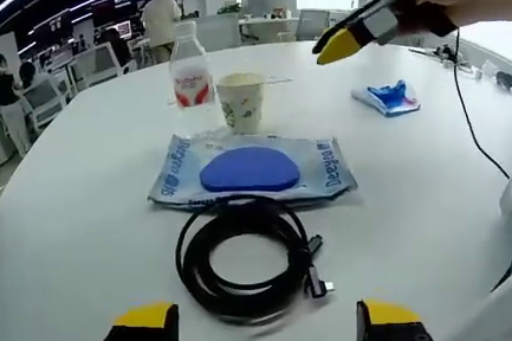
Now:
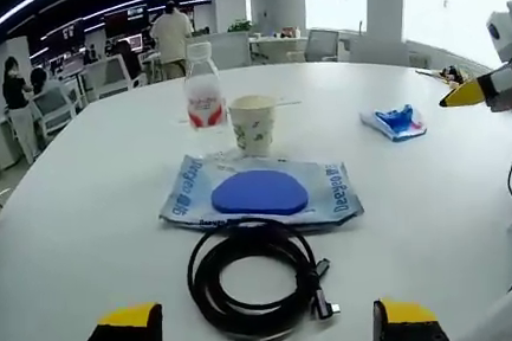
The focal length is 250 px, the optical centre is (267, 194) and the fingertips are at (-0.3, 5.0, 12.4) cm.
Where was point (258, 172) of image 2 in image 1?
[247, 149]
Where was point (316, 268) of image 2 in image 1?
[308, 244]
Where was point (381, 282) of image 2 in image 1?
[373, 260]
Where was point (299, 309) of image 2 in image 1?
[292, 288]
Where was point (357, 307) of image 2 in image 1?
[350, 286]
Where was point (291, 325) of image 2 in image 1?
[284, 304]
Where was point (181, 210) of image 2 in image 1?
[169, 191]
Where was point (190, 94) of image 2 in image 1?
[177, 73]
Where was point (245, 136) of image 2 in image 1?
[233, 114]
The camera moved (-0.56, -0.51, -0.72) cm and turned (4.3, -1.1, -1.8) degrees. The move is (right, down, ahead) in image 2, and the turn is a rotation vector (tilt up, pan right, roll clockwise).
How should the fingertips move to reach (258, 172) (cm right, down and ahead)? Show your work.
In image 1: (247, 149)
Lens distortion: small
Without the rotation = (247, 149) rotated by (-4.3, 1.1, 1.8) degrees = (253, 168)
Parallax in x = 253 - 258 = -5 px, too small to triangulate
Depth by eye: about 31.9 cm
Right of the camera = (x - centre x) * depth / focal length = (258 - 267) * 31.9 / 250 = -1.1 cm
Down from the camera = (y - centre y) * depth / focal length = (172 - 194) * 31.9 / 250 = -2.8 cm
Offset = (right, down, depth) - fingertips = (-1.1, -2.8, 31.9) - (-0.3, 5.0, 12.4) = (-0.8, -7.8, 19.5) cm
Would closing now pinch that exact spot? no
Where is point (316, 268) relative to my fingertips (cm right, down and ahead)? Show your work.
In image 1: (308, 244)
Lens distortion: small
Without the rotation = (308, 244) rotated by (-4.3, 1.1, 1.8) degrees = (312, 265)
Parallax in x = 312 - 316 = -4 px, too small to triangulate
Depth by eye: about 21.0 cm
Right of the camera: about 4.2 cm
Down from the camera: about 6.4 cm
Offset = (right, down, depth) - fingertips = (4.2, 6.4, 21.0) - (-0.3, 5.0, 12.4) = (4.5, 1.4, 8.6) cm
Would closing now pinch that exact spot? no
